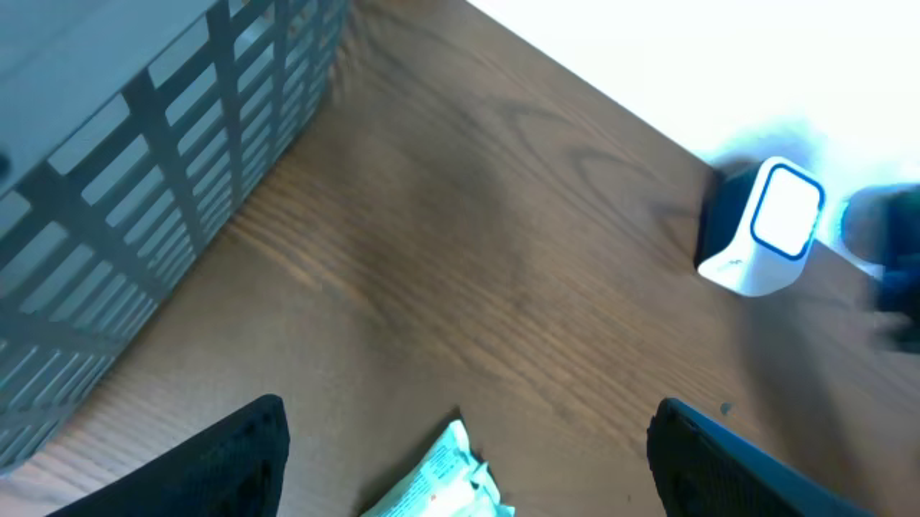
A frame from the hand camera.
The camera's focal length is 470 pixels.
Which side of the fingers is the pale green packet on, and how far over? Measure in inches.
0.4 left
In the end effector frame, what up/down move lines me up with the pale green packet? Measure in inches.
8.6 down
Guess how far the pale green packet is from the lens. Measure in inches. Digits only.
13.0
